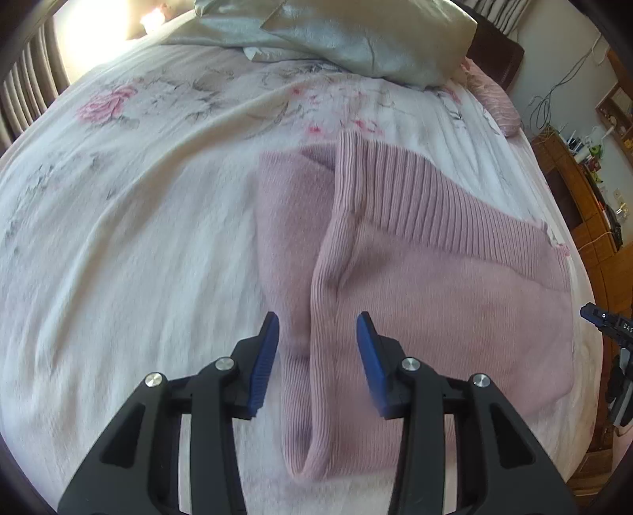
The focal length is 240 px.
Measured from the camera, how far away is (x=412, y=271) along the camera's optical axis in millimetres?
187

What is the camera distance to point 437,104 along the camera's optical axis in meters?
0.393

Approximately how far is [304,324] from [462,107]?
0.648 meters

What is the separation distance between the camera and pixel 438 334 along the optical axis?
6.80 inches

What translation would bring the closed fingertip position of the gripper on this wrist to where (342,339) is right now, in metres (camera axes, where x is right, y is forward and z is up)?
(0.016, 0.022, -0.019)

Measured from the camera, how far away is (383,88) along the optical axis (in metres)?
0.345

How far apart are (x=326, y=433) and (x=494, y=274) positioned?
206 mm

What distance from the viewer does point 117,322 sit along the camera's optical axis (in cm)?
11.7

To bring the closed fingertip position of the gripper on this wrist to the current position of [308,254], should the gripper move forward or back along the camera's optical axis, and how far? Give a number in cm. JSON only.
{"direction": "forward", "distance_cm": 3.3}

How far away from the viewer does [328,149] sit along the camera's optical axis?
7.55 inches

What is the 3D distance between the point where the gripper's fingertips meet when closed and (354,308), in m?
0.041

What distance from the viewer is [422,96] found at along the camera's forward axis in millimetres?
394

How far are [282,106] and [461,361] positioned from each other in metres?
0.328

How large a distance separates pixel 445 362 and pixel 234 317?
0.551 ft

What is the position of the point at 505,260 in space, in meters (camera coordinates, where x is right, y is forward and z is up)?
(0.196, 0.198, -0.002)

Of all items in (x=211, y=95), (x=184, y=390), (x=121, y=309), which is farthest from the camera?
(x=211, y=95)

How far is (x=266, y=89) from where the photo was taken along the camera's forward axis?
0.275m

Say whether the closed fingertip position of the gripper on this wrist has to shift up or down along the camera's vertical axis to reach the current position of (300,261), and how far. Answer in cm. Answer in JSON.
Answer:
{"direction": "up", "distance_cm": 3.3}

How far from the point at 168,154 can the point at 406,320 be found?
0.243 meters

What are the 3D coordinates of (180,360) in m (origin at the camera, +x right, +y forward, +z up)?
(-0.091, 0.128, -0.067)

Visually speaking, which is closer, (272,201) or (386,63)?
(272,201)

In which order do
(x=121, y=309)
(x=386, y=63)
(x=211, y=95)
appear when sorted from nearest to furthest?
(x=121, y=309) < (x=211, y=95) < (x=386, y=63)

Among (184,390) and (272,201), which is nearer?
(184,390)

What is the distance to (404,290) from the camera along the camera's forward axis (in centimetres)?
18.0

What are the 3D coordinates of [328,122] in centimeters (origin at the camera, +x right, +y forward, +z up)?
(1.2, 25.2, 16.0)

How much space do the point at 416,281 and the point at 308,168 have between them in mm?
126

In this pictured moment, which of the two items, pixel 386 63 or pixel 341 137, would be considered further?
pixel 386 63
